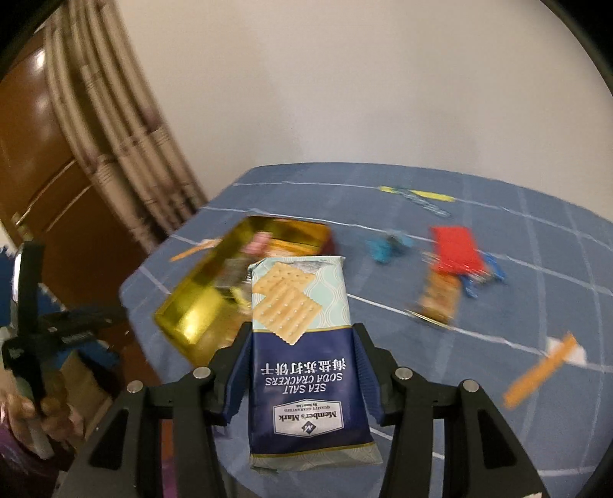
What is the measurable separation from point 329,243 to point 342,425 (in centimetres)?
24.0

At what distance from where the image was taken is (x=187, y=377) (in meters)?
0.073

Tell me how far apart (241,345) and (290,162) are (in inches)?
26.01

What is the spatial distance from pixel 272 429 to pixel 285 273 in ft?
0.265

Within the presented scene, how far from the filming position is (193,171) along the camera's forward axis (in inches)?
40.06

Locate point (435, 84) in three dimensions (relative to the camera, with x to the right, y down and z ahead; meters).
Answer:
(0.247, -0.335, 0.287)

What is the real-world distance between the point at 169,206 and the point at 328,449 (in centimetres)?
120.5

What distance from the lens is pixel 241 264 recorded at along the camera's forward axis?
1.121 ft

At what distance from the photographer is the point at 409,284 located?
0.260 meters

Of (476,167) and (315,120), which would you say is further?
(315,120)

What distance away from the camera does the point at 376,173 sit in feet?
1.543

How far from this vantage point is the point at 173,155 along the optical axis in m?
0.937

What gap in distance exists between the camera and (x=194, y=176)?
1058mm

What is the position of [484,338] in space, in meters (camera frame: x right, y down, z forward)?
(0.186, 0.075, 0.179)

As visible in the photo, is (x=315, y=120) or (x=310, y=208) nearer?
(x=310, y=208)

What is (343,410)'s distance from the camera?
0.091 metres

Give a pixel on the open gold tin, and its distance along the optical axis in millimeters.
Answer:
(199,307), 341 millimeters

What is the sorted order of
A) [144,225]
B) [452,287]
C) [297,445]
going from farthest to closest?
[144,225]
[452,287]
[297,445]
